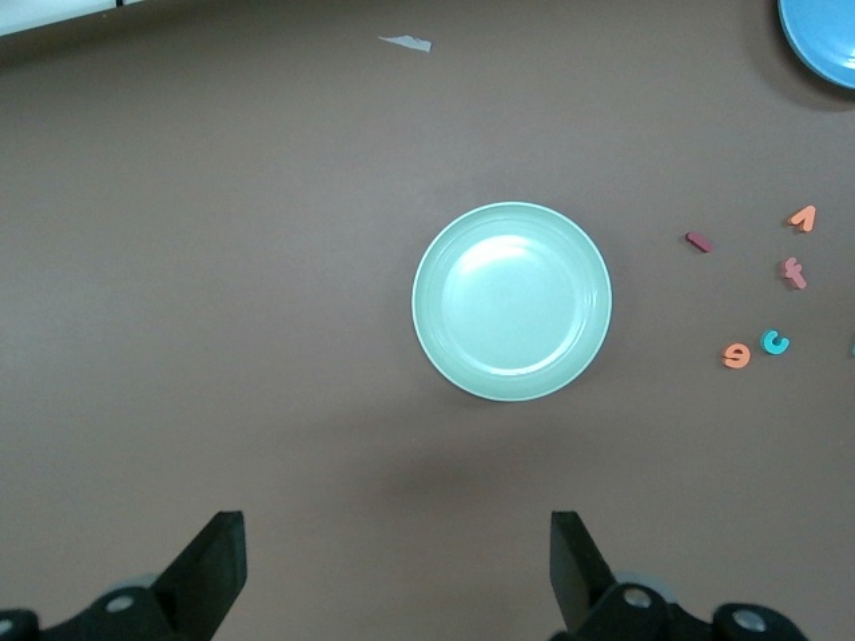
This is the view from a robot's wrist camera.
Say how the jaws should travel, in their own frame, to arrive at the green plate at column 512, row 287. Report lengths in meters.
Shift 0.092 meters right, 0.069 meters up and 0.373 meters forward.

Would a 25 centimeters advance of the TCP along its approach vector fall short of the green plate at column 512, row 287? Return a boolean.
True

